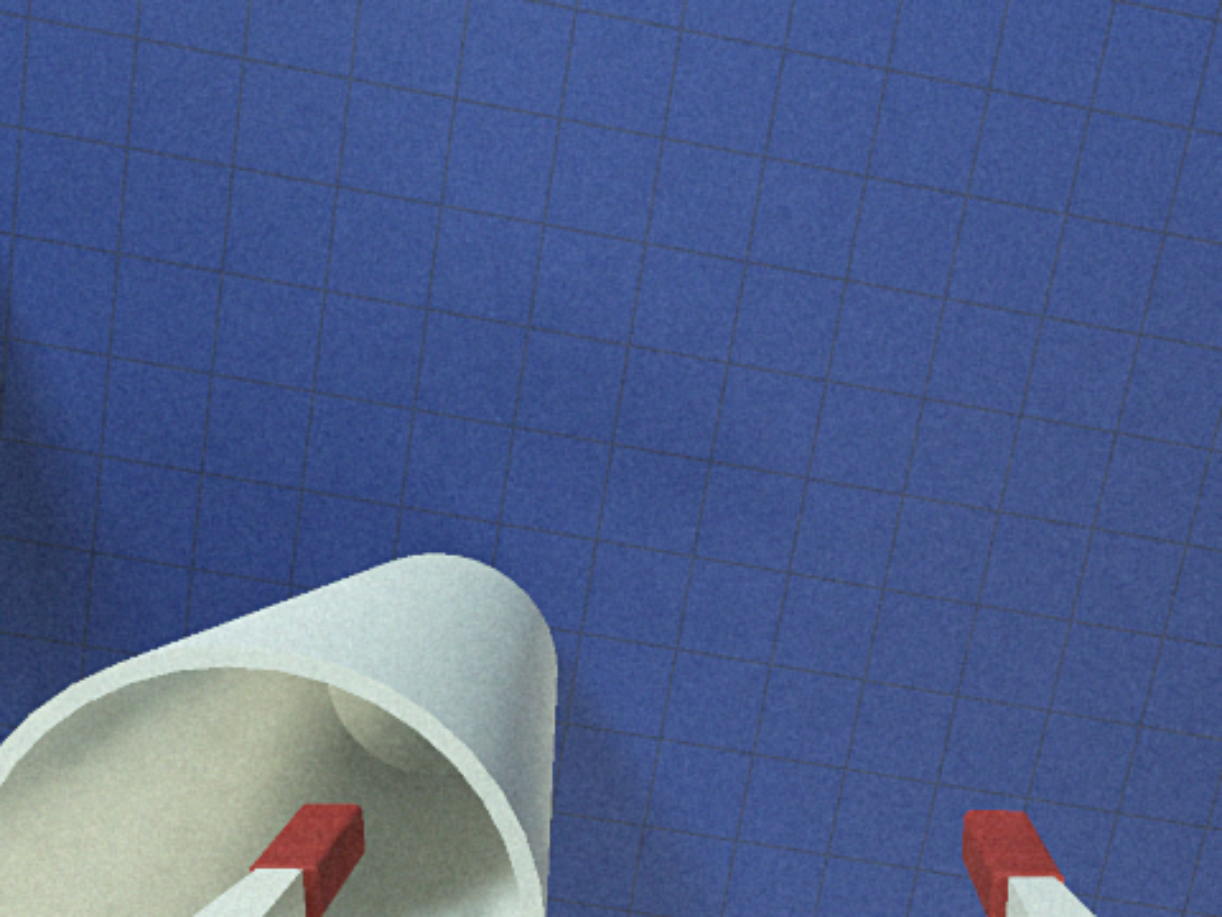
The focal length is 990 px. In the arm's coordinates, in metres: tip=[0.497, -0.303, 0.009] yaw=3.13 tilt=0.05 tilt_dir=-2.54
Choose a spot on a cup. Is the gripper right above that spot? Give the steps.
Cup: pixel (258, 747)
Going straight down, the gripper lands at: (672, 643)
Error right in the picture ≈ -0.087 m
Error up in the picture ≈ -0.011 m
Picture right, in the arm's axes = (cos(yaw), sin(yaw)) = (cos(3.13), sin(3.13)) = (-1.000, 0.012)
Picture up, in the arm's axes = (-sin(yaw), cos(yaw)) = (-0.012, -1.000)
Move = error right · picture right + error up · picture up = -0.087 · (-1.000, 0.012) + (-0.011) · (-0.012, -1.000) = (0.087, 0.010) m
Target = tip + move = (0.497, -0.303) + (0.087, 0.010) = (0.584, -0.293) m
Distance to move = √(0.087² + 0.010²) = 0.088 m
Lined up (within 0.02 m)? 0.088 ≥ 0.02, so no
